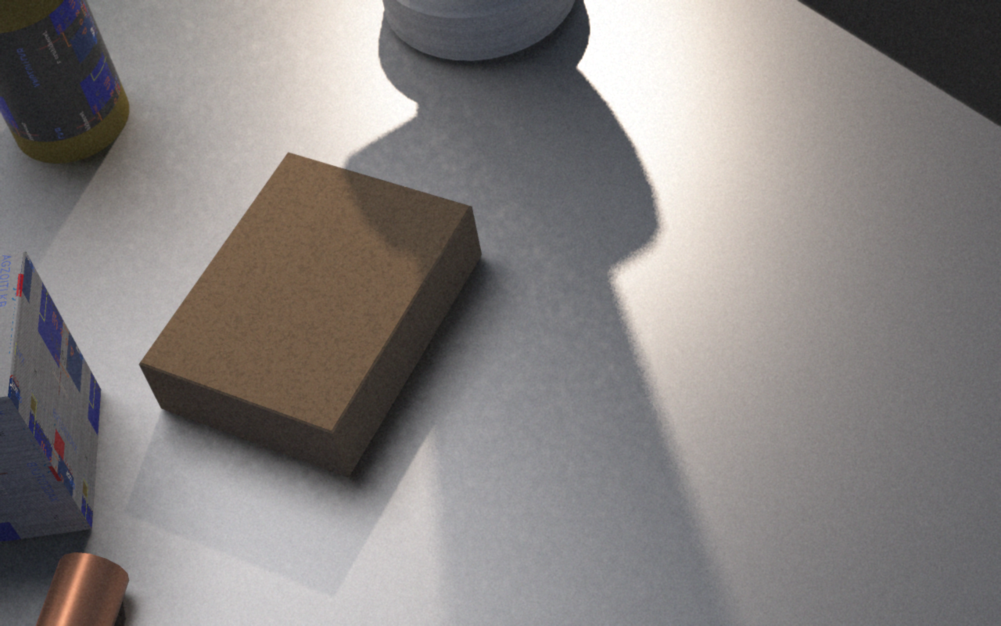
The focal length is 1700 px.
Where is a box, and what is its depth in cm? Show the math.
Location: (314, 311)
Edges: (235, 435), (386, 182)
Size in pixels = √((386 − 235)² + (435 − 182)²) = 295 px
Physical size ≈ 12.4 cm
Distance = focal length × physical size / size in pixels = 1700 × 12.4 / 295 = 71.5 cm
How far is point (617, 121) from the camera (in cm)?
76.5
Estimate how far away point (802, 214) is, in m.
0.720
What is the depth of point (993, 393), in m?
0.656
